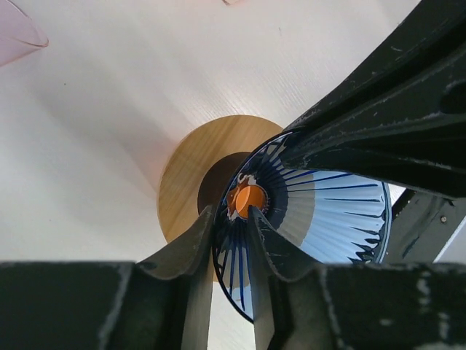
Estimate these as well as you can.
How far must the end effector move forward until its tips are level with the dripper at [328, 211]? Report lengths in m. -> Around 0.005 metres to go.
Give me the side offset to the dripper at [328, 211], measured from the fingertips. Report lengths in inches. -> I'd say 2.1 inches right.
